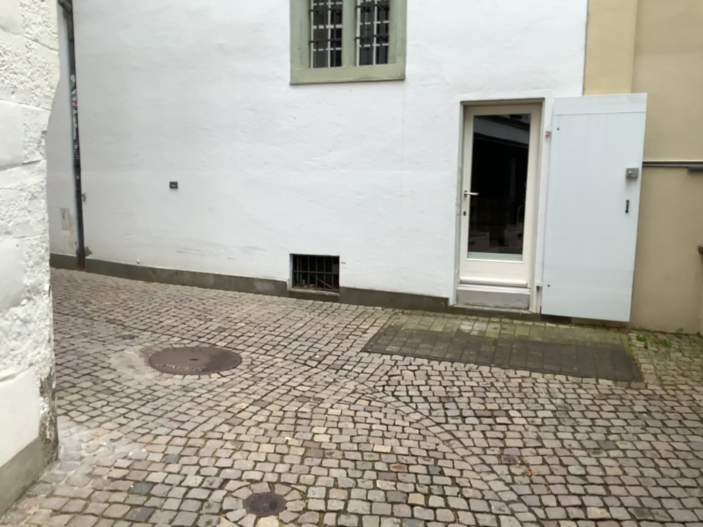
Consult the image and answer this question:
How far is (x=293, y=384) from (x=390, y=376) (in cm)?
77

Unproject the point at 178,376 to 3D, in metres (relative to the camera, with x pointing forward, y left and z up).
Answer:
(4.24, 1.22, -0.82)

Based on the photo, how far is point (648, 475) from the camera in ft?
9.91

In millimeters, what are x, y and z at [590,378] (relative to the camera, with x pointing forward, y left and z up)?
(4414, -1862, -876)

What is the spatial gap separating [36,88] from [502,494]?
291cm

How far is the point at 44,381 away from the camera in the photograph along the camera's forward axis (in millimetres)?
2865

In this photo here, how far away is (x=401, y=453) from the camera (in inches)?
127

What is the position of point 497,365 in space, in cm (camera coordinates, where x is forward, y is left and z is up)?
(478, -125, -83)

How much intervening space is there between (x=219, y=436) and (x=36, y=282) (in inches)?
51.2

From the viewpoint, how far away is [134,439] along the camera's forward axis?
10.5 feet

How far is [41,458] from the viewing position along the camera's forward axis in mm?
2814

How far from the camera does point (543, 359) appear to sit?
4.91 meters

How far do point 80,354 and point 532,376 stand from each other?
3521 mm

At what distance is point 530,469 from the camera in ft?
10.1

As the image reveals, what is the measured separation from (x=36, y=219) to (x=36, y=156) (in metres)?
0.29

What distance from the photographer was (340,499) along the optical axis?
8.96 feet

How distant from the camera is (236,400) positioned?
3.86 metres
